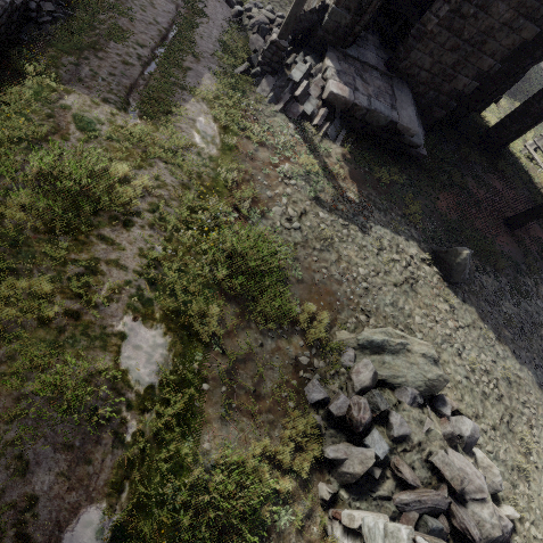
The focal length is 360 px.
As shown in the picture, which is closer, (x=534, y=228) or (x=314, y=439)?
(x=314, y=439)

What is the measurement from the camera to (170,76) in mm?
9201

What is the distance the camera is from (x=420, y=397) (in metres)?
7.43

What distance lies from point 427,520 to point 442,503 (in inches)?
14.3

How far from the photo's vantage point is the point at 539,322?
1242 cm

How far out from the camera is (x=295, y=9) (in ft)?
32.3

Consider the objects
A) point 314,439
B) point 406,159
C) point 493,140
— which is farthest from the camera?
point 493,140

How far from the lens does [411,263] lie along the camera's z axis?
10394mm

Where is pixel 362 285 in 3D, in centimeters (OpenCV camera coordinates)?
(214, 33, 891)

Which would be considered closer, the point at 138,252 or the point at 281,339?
the point at 138,252

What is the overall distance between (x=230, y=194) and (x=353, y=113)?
19.2 ft

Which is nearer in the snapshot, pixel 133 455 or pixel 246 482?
pixel 133 455

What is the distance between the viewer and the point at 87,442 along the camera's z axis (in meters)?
4.62

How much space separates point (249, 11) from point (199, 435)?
530 inches

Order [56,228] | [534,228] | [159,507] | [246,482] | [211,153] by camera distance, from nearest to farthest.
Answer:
1. [159,507]
2. [246,482]
3. [56,228]
4. [211,153]
5. [534,228]

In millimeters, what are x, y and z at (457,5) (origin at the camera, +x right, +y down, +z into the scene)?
(5393, -7827, 11183)

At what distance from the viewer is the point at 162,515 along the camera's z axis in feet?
15.3

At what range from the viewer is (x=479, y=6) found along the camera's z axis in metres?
11.2

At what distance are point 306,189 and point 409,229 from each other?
3592 mm

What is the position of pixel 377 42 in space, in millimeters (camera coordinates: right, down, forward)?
(3825, -8406, 13746)

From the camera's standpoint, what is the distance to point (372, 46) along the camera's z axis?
1347 centimetres

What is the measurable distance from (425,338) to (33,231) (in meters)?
8.64

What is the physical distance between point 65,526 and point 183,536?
1.49 metres
